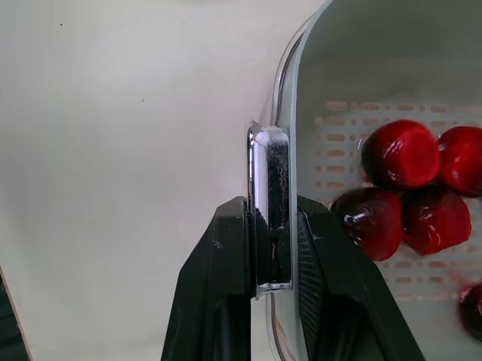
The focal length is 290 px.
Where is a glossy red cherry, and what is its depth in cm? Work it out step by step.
Pixel: (461, 143)
Endpoints: (460, 126), (460, 193)
Size in the image = 193 − 126 = 67 px
Physical size ≈ 2.9 cm
Distance = focal length × physical size / size in the image = 290 × 2.9 / 67 = 12.6 cm
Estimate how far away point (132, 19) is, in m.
0.17
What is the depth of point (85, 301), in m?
0.17
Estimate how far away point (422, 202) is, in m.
0.12
